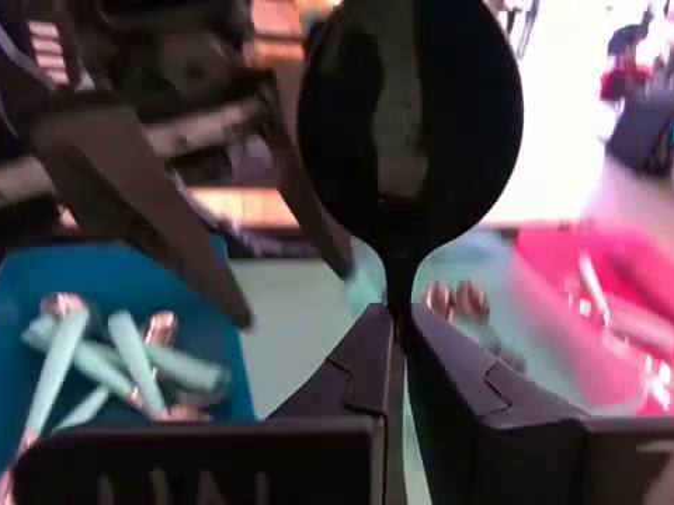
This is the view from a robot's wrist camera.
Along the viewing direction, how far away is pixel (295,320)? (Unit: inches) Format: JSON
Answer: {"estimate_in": 18.6}
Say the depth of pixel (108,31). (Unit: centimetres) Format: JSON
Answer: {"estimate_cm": 15.8}
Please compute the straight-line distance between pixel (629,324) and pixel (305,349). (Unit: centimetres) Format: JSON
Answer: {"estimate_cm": 37.2}
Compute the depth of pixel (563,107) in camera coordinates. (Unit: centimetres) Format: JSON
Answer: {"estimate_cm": 402.3}
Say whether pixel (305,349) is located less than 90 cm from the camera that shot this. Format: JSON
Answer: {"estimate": true}
